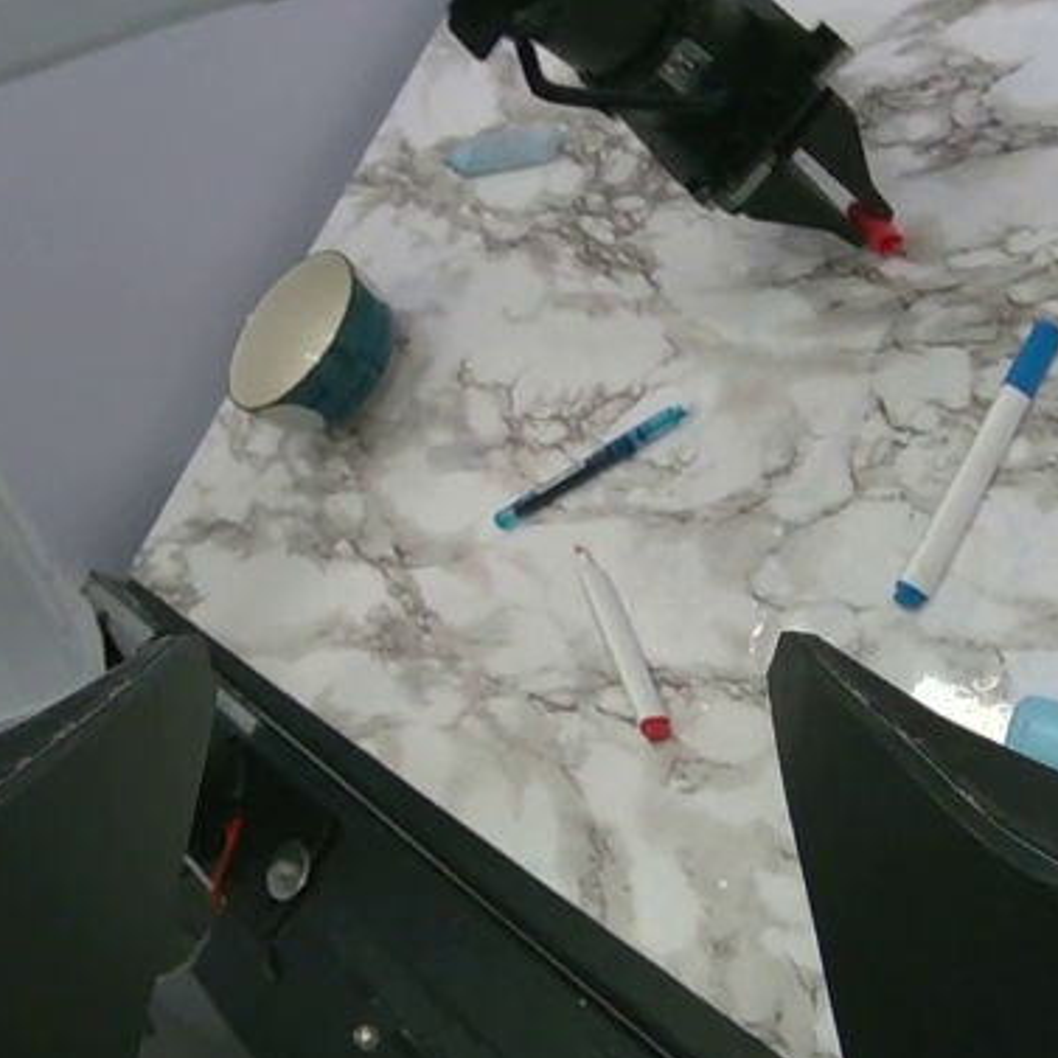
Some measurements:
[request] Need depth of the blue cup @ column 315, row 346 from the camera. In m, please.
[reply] About 0.663 metres.
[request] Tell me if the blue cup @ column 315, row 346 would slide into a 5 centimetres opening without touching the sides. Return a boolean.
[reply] False
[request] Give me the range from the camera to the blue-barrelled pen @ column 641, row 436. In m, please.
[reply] About 0.537 metres.
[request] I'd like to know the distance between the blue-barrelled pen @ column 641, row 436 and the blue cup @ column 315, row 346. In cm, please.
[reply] About 23.1 centimetres.
